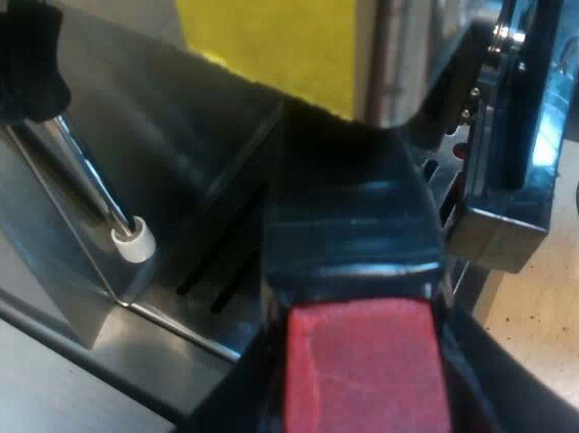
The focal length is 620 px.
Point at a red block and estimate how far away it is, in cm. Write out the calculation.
Position in the image: (364, 372)
Edge pixels: (286, 365), (441, 365)
Size in the image = 441 - 286 = 155 px
Actual size ≈ 2.0 cm
Distance from the camera = focal length * actual size / size in the image = 620 * 2.0 / 155 = 8.0 cm
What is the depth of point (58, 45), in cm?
16.5
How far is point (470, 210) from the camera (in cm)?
15.0
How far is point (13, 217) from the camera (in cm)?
18.5
